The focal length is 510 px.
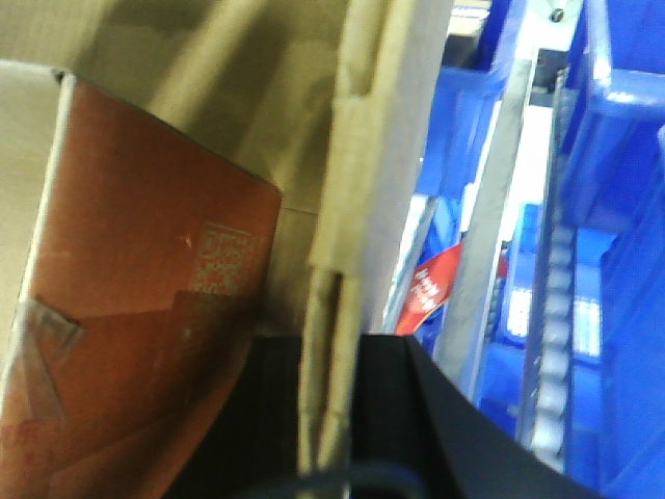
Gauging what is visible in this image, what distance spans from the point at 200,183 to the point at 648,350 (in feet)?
1.178

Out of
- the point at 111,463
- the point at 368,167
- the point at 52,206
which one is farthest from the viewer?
the point at 111,463

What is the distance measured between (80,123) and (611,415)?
451mm

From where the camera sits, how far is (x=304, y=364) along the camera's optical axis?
8.5 cm

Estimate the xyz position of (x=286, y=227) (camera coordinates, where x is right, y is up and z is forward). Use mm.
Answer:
(-24, 3, 267)

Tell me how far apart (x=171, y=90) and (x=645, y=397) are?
1.230 feet

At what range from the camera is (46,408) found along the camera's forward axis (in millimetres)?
117

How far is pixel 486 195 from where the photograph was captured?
528mm

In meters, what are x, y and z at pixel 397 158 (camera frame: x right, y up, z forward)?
(0.013, 0.015, 0.103)

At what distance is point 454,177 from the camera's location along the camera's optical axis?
616 mm

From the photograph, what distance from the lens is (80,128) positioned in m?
0.115

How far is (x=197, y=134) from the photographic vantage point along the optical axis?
0.280m

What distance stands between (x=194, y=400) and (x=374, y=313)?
111 millimetres

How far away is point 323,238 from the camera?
0.076 meters

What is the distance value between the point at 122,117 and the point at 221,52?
6.76 inches

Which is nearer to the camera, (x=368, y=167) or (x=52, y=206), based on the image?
(x=368, y=167)

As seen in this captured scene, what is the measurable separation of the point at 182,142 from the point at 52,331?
0.062 m

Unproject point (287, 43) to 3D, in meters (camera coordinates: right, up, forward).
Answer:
(-0.024, 0.101, 0.274)

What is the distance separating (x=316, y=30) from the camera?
0.897 ft

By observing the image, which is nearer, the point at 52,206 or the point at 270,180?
the point at 52,206

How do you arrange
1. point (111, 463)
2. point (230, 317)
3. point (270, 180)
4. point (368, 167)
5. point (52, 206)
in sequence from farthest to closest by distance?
1. point (270, 180)
2. point (230, 317)
3. point (111, 463)
4. point (52, 206)
5. point (368, 167)

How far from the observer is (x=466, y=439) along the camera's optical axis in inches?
2.91

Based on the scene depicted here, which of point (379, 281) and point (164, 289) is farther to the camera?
point (164, 289)
